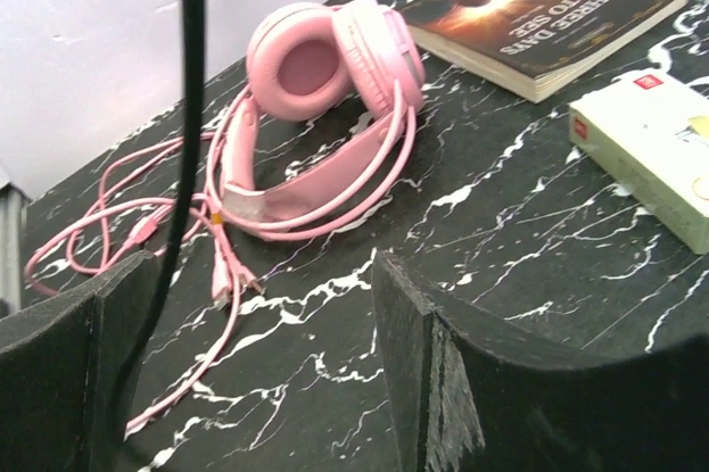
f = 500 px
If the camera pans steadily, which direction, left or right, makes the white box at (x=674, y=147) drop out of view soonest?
Left.
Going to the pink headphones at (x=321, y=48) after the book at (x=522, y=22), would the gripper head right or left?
Left.
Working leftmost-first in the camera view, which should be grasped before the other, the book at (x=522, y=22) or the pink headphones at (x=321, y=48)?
The pink headphones.
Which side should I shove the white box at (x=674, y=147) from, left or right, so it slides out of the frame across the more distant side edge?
Right.
